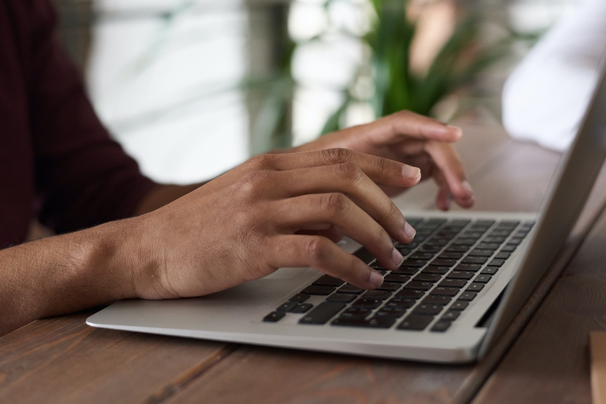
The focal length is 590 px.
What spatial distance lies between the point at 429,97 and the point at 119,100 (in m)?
1.31

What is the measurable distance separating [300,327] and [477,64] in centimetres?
199

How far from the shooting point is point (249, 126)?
2.96 metres

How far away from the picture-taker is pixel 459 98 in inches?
102

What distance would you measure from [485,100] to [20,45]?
1.81 m

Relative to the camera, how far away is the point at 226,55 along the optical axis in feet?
9.29

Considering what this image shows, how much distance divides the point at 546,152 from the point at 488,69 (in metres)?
1.58

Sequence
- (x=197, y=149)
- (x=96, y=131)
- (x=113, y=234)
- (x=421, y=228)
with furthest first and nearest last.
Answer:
(x=197, y=149) > (x=96, y=131) > (x=421, y=228) > (x=113, y=234)

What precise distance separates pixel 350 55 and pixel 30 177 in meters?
1.65

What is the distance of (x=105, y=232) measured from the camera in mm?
520

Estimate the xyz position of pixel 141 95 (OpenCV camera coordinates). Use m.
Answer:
(-0.72, -0.47, 2.61)

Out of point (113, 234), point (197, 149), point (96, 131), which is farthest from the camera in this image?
point (197, 149)

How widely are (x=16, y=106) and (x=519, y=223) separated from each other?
848mm

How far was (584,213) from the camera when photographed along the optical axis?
75 cm

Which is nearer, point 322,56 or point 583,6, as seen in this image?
point 583,6

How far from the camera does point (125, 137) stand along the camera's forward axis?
2557 mm

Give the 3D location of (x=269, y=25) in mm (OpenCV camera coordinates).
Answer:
(-167, -889, 2947)

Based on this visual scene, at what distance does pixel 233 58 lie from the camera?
2.86 metres

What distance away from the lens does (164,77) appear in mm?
2645

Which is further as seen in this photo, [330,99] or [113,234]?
[330,99]

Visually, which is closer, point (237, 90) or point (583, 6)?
point (583, 6)

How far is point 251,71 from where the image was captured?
2.92m

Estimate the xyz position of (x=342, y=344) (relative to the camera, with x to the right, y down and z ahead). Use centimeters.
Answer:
(2, 9, 36)
